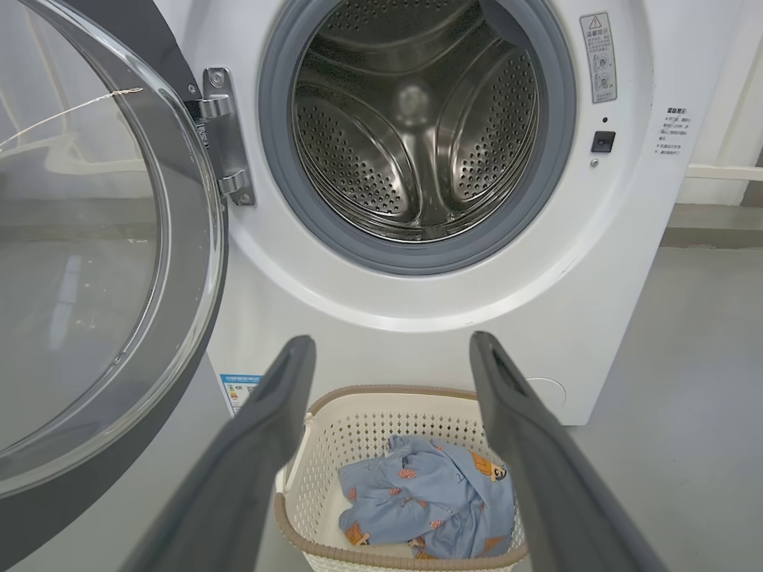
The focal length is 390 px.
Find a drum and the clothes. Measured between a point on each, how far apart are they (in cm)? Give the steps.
Drum: at (416, 135), depth ≈ 43.3 cm
Clothes: at (427, 496), depth ≈ 43.4 cm
Offset across the image ≈ 40.0 cm
Depth offset = 43.4 − 43.3 = 0.1 cm
Distance = √(offset across the image² + depth offset²) = √(40.0² + 0.1²) = 40.0 cm
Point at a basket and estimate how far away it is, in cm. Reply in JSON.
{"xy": [340, 438], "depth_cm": 55.0}
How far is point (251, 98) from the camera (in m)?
0.377
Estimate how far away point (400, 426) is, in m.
0.561
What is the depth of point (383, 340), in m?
0.525
